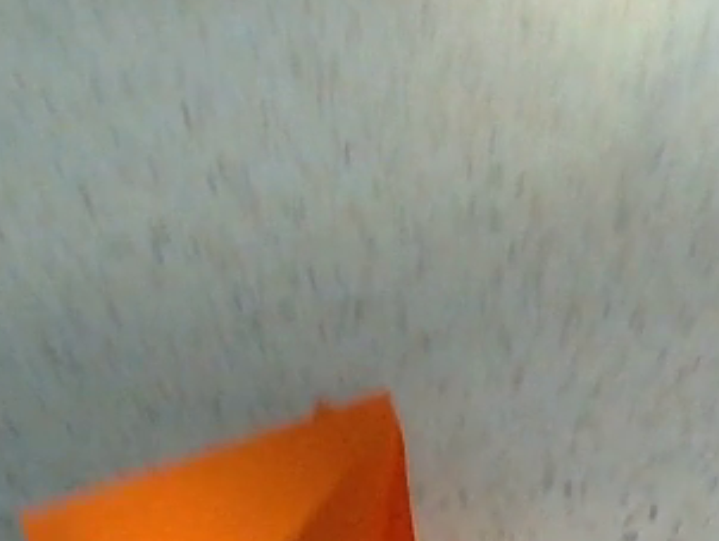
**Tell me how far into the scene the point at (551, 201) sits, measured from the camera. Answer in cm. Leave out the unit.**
27.6

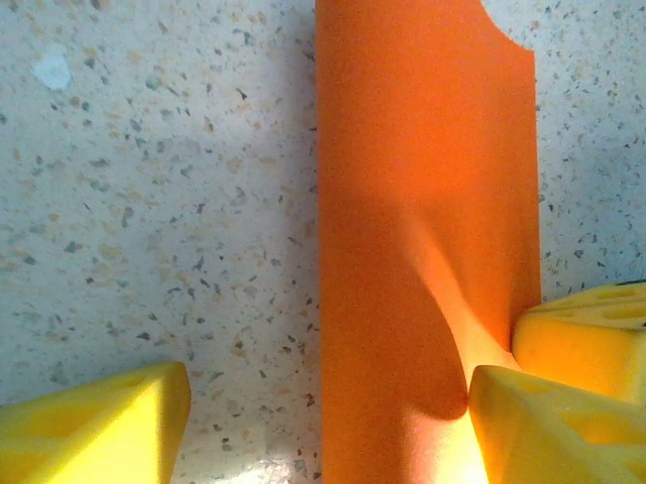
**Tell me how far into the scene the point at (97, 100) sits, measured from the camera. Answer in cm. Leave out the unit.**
9.3

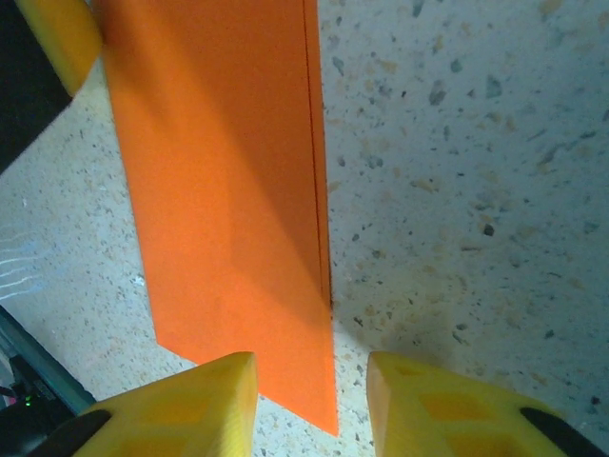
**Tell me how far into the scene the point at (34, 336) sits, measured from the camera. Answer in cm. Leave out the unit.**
35.0

